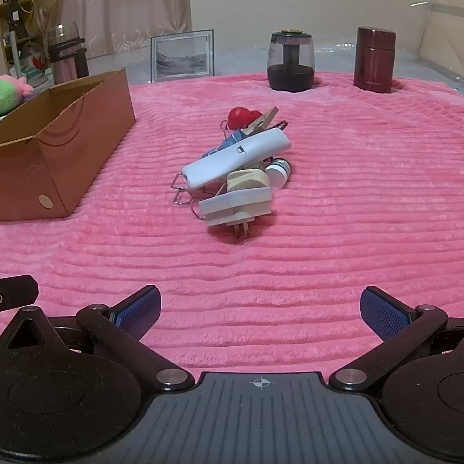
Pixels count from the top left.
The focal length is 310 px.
For the maroon canister at (375,60) to get to the white plug adapter at (238,208), it must be dragged across the image to the left.
For the open empty cardboard box at (45,154) to get to the maroon canister at (375,60), it must be dragged across the image to the right.
Pushing the small white bottle at (279,173) to the maroon canister at (375,60) moves it, in depth from the camera, farther
The vertical direction in the picture that takes the white plug adapter at (238,208) to the dark jar at (289,62) is up.
With the maroon canister at (375,60) as the reference, the white remote-like bar at (237,163) lies to the left in the picture.
The open empty cardboard box at (45,154), compared to the small white bottle at (279,173), appears on the left side in the image.
